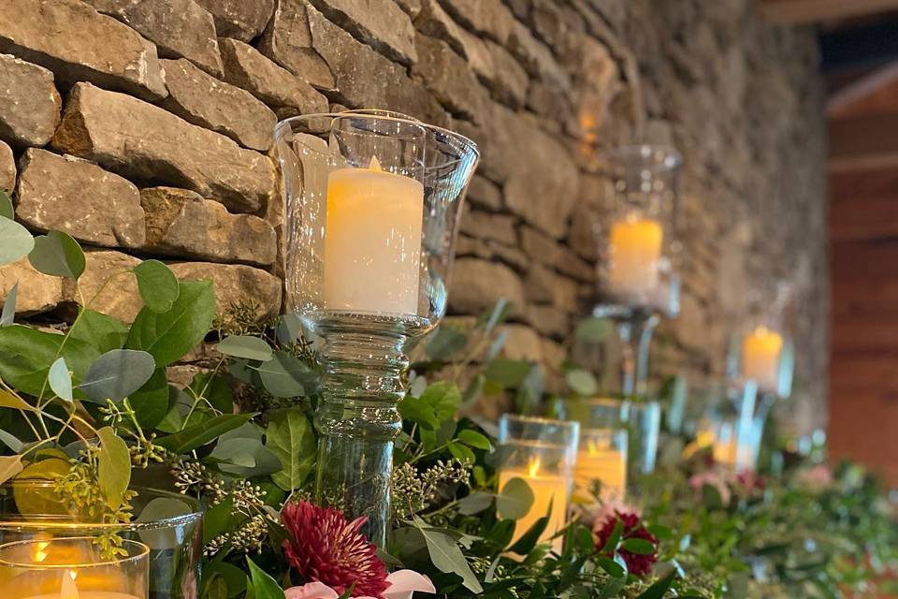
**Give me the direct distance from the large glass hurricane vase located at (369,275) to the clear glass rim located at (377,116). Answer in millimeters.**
Close to 137 millimeters.

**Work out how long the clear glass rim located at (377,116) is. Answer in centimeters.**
16.2 centimeters end to end.

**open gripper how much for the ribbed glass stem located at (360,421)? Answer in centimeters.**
Roughly 6.5 centimeters.

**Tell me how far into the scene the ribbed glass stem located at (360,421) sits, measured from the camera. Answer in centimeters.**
Depth: 106.6 centimeters.

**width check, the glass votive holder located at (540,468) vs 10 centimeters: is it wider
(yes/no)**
no

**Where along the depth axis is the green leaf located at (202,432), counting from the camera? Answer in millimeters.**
I'd say 1034 millimeters.

